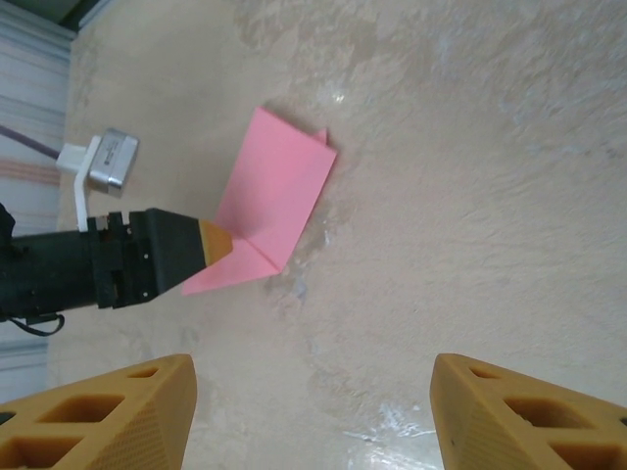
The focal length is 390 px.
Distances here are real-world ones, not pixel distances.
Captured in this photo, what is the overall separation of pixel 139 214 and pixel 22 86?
57.7 cm

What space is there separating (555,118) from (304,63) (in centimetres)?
18.7

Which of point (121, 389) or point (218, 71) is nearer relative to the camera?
point (121, 389)

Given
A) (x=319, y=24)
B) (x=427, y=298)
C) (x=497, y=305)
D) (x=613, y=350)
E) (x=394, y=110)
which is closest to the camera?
(x=613, y=350)

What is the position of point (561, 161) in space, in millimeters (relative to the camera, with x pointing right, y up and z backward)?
(123, 35, -187)

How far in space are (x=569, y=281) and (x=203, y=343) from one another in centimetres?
29.5

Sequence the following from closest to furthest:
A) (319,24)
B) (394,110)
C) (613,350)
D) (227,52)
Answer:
(613,350) < (394,110) < (319,24) < (227,52)

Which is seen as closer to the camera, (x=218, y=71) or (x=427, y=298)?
(x=427, y=298)

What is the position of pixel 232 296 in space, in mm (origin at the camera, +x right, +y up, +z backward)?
(-68, -55, -336)

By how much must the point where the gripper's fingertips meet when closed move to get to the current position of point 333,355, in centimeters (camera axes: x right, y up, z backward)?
(1.5, -5.0, -17.0)

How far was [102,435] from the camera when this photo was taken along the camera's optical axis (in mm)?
59

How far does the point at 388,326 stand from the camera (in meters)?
0.239

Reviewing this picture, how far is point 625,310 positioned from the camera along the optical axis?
16.7 centimetres

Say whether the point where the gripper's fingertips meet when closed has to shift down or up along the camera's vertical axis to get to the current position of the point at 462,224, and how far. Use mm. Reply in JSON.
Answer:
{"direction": "up", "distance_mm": 38}

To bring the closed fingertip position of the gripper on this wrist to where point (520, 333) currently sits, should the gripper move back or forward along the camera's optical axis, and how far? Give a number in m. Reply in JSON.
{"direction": "forward", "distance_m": 0.099}

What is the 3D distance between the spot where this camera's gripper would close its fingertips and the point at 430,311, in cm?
14.7

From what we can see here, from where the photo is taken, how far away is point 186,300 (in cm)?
37.9

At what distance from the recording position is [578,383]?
0.577 ft

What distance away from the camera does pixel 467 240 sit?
0.213 metres

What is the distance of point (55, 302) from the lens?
0.249 m

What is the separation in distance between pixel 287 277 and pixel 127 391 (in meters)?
0.225

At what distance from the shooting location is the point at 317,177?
0.936ft

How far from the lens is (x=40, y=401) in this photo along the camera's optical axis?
0.224 ft

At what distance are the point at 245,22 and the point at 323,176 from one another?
18.6 cm

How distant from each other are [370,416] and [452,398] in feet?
0.590

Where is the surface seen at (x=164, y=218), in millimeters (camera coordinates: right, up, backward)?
(-100, 9, -261)

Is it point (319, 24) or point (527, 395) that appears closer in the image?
point (527, 395)
